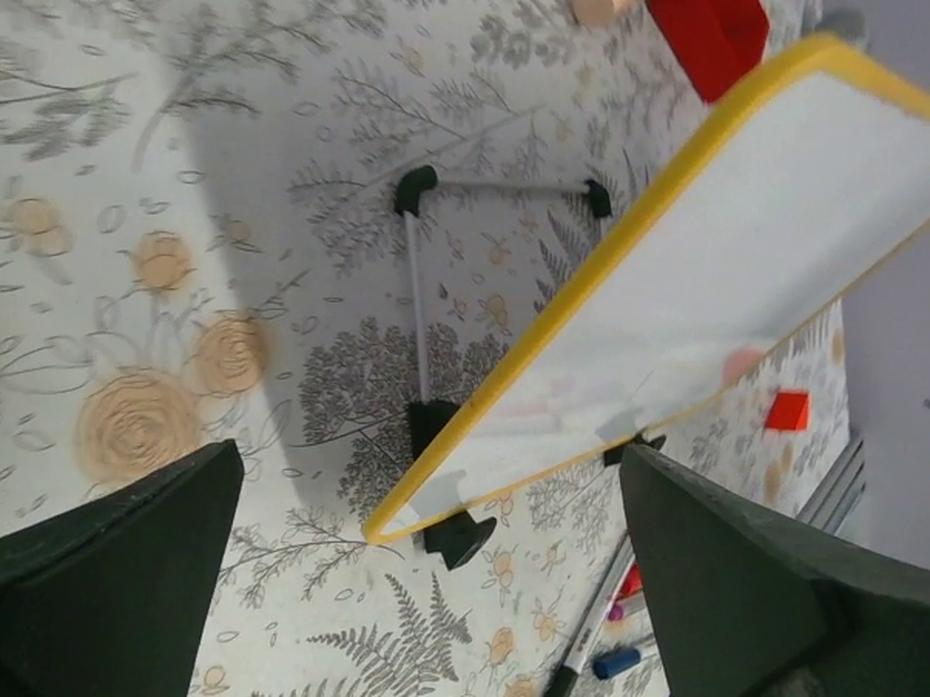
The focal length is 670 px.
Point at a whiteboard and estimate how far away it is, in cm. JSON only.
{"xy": [825, 161], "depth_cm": 17.5}
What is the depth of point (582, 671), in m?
0.38
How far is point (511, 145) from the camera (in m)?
0.33
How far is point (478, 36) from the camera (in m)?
0.31
